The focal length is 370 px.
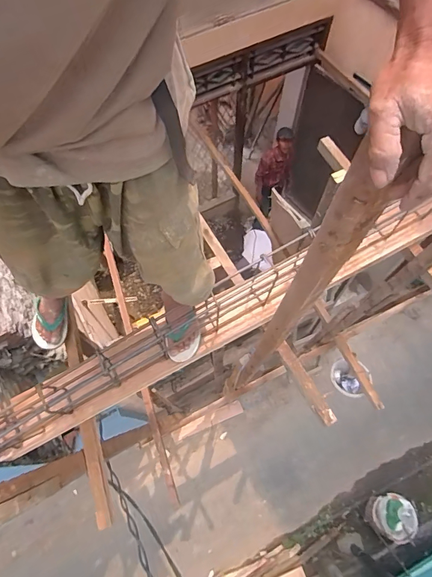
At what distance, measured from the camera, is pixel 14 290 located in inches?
58.49

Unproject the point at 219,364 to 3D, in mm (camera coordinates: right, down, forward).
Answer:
(30, 582, 2853)

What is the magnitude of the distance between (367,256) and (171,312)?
69.8cm

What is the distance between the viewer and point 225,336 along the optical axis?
1.158m

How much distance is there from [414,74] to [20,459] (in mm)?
1377

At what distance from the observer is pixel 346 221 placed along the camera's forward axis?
0.444 metres

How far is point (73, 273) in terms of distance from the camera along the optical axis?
794 millimetres

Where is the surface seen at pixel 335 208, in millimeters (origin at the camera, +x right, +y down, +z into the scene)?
(145, -97, 449)

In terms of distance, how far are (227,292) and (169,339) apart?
0.283m

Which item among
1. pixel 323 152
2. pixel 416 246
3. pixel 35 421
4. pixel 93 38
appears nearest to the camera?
pixel 93 38

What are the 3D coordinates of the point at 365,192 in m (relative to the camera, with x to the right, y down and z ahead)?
(0.157, -0.101, 0.389)

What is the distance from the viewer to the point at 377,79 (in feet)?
0.969

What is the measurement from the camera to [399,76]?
0.923 ft

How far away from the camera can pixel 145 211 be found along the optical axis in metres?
0.572

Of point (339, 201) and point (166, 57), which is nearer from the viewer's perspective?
point (166, 57)

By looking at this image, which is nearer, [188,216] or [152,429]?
[188,216]

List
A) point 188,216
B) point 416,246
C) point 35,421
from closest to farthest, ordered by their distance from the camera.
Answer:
point 188,216
point 35,421
point 416,246

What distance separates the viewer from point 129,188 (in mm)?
526

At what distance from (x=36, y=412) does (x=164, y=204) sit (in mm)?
812

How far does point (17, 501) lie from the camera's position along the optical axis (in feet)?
2.407

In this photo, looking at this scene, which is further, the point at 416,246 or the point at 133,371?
the point at 416,246

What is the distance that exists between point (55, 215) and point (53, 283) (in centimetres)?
29.4

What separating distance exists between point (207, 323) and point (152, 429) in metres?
1.307
